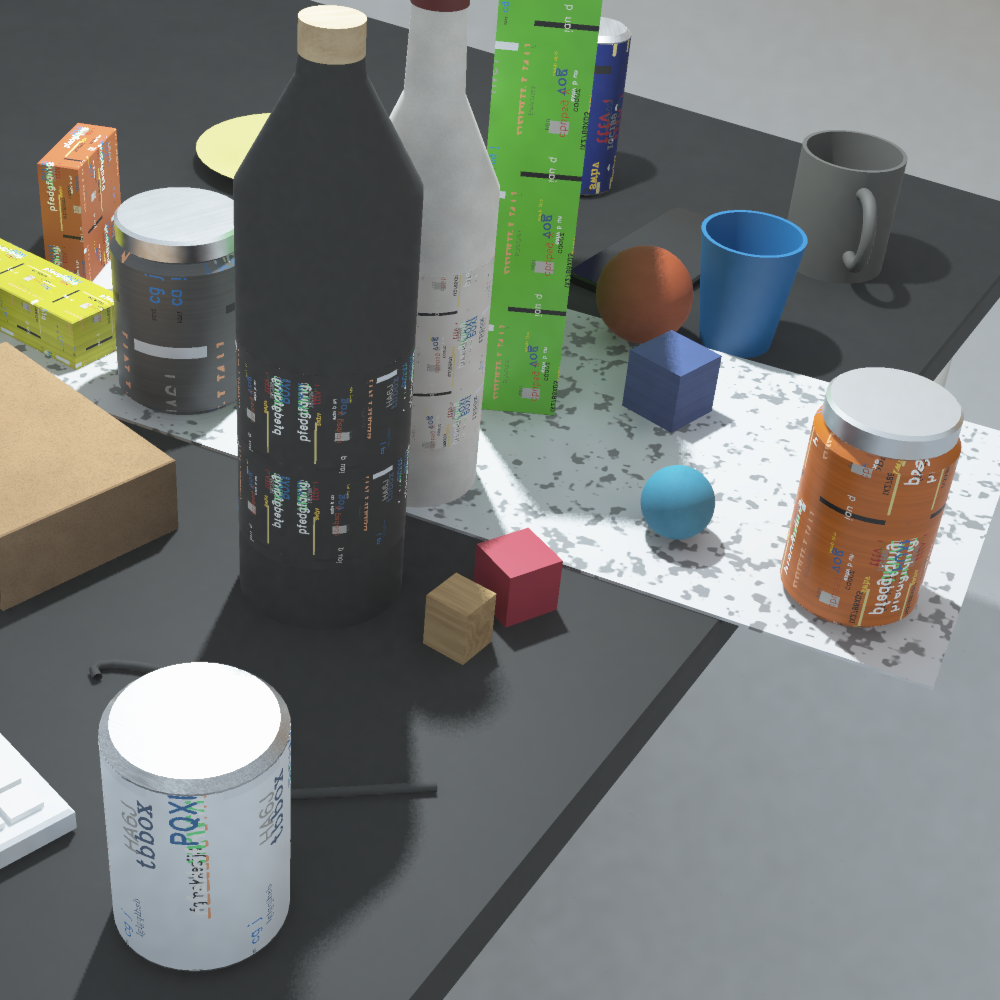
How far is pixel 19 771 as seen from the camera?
732mm

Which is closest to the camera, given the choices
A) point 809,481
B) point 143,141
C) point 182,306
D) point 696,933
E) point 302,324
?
point 302,324

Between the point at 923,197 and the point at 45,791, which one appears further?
the point at 923,197

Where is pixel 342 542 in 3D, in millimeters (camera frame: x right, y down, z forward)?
(-80, 21, 820)

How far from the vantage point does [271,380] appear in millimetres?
769

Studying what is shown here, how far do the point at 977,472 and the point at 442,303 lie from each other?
376mm

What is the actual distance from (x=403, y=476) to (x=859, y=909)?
41.69 inches

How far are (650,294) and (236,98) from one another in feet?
1.739

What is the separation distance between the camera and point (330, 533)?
815 millimetres

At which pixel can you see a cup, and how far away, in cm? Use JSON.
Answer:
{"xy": [746, 280], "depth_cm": 107.9}

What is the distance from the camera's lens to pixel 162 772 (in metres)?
0.607

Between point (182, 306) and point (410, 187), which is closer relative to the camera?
point (410, 187)

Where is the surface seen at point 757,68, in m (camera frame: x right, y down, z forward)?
(0.594, -0.996, 3.743)

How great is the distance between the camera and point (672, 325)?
3.590 feet

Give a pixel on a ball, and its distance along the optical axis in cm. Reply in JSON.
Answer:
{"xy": [677, 502], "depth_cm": 91.0}

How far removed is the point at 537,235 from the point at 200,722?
1.432 feet

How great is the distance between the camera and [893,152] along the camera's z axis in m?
1.223

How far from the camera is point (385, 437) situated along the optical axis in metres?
0.797

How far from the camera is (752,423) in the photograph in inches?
41.29
